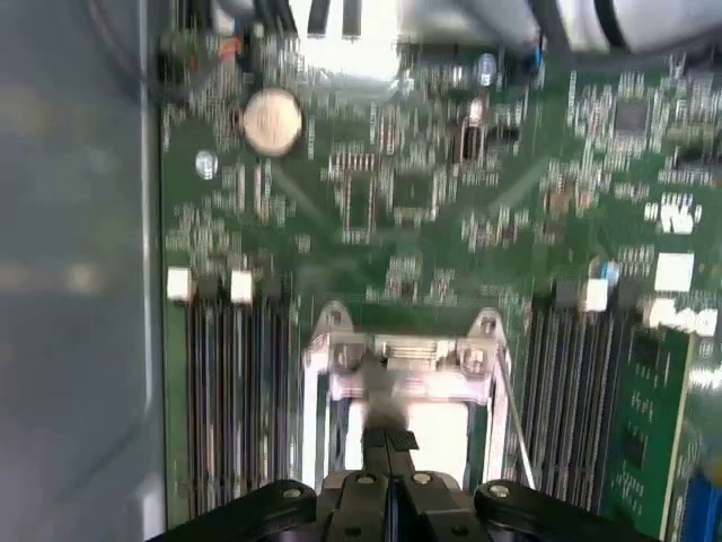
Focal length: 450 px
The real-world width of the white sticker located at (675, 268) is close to 13 mm.
